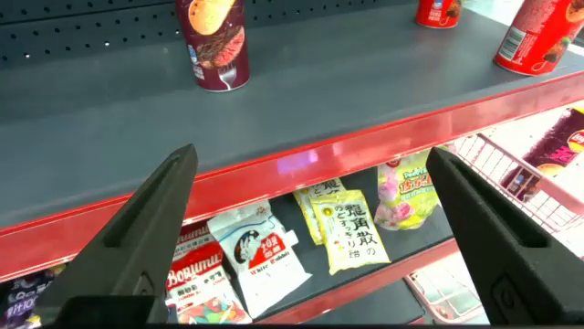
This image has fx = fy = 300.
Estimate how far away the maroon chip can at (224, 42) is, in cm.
32.5
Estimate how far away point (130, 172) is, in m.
0.258
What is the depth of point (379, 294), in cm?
96.6
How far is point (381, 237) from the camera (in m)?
0.677
